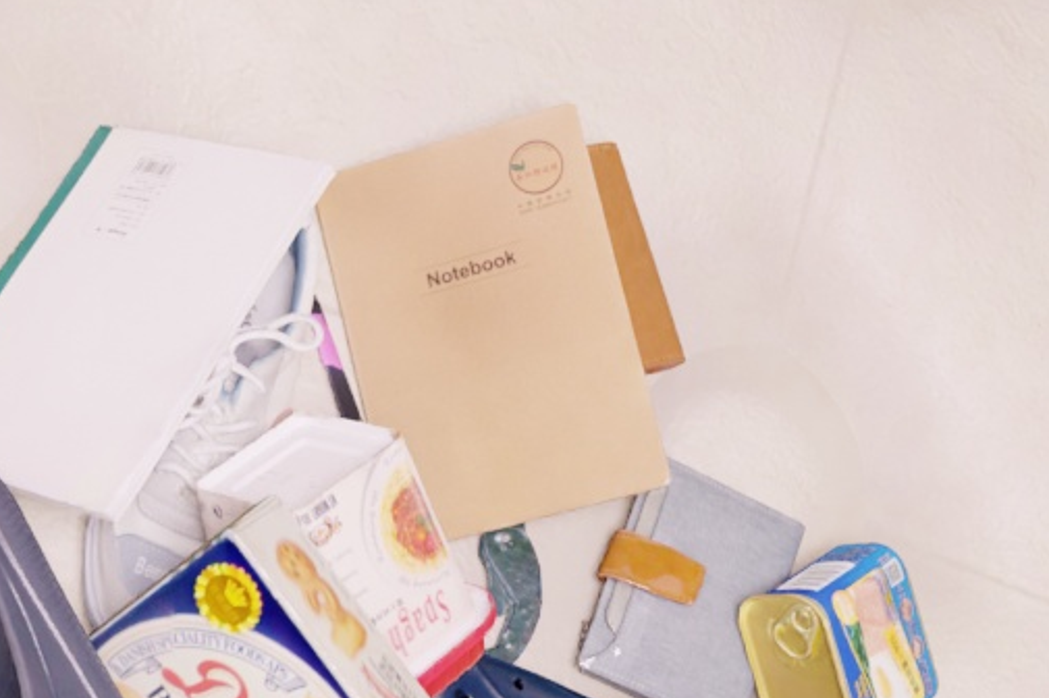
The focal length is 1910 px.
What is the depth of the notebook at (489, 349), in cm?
99.4
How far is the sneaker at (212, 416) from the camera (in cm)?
93.6
